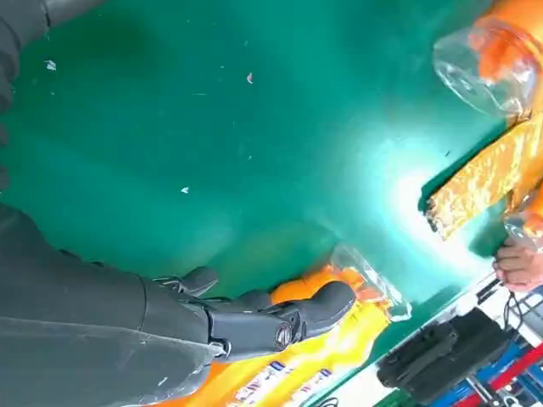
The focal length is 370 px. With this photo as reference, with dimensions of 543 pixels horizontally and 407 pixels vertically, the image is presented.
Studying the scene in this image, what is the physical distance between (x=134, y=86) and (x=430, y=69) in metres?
0.20

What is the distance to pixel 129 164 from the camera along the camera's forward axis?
0.19 metres

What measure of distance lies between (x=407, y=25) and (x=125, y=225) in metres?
0.21

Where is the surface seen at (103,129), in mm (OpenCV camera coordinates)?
(-81, -36, 173)

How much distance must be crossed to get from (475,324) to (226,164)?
803mm

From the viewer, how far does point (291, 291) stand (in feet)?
1.13

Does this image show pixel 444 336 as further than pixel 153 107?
Yes

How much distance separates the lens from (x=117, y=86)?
16.4 centimetres

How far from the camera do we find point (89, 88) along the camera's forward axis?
0.16 meters

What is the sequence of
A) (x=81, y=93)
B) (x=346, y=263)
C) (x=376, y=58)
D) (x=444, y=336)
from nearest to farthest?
(x=81, y=93), (x=376, y=58), (x=346, y=263), (x=444, y=336)

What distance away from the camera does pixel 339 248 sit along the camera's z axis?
0.36 metres

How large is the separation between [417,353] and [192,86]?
723 mm

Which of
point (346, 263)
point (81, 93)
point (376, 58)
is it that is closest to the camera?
point (81, 93)

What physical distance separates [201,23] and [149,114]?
0.163 ft

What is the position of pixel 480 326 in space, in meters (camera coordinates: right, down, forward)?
(0.454, 0.267, 0.805)

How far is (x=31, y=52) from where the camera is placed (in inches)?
5.50

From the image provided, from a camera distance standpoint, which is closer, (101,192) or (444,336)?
(101,192)

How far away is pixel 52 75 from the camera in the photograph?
0.15 metres

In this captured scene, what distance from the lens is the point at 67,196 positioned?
0.19m

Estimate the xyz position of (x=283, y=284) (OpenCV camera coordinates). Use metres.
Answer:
(0.011, 0.078, 0.351)

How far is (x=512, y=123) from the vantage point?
1.195 ft

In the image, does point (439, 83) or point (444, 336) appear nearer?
point (439, 83)

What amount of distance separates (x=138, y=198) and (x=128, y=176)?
1.7 centimetres
